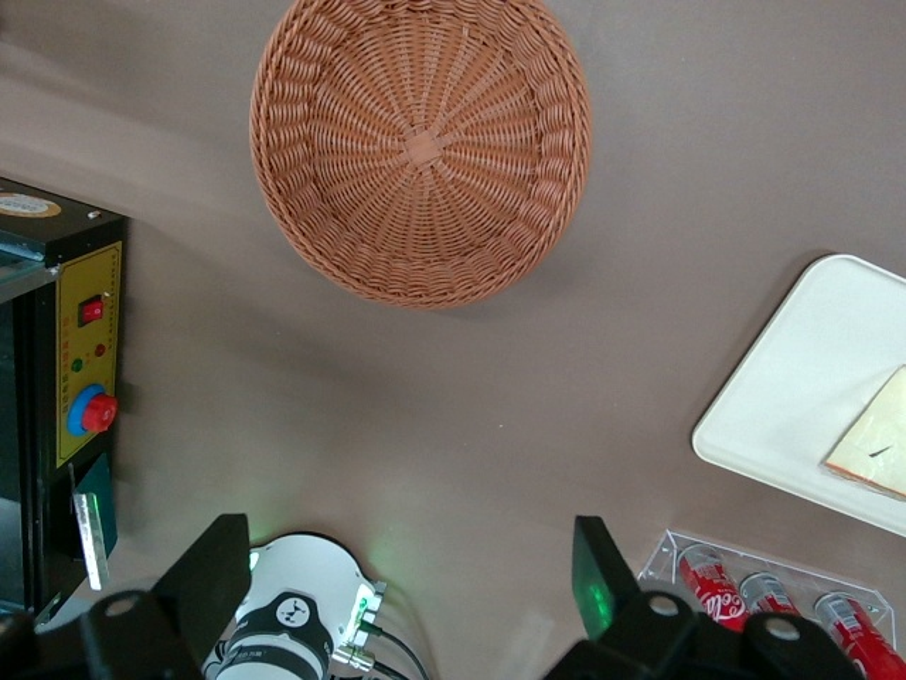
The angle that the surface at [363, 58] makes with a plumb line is 89°.
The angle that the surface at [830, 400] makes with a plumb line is 89°.
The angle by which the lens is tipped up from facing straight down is 24°.
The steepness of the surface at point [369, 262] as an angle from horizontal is 59°.
